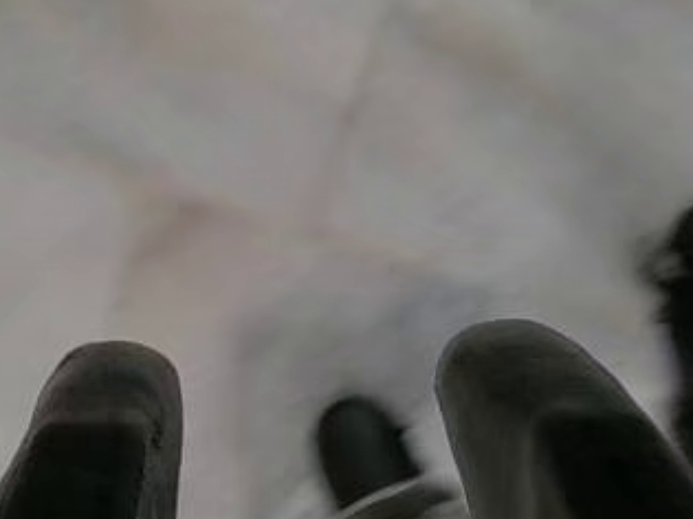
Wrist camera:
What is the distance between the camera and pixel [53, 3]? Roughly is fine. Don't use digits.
Sixty-three centimetres
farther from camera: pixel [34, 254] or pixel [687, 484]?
Pixel [34, 254]
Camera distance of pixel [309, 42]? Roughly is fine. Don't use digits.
Sixty-three centimetres
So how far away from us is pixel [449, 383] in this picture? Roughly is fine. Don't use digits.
Eleven centimetres
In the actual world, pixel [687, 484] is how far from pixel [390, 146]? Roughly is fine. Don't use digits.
Fifty-four centimetres
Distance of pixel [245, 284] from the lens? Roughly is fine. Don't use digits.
Sixty-four centimetres
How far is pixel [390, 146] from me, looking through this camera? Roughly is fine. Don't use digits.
Sixty-four centimetres
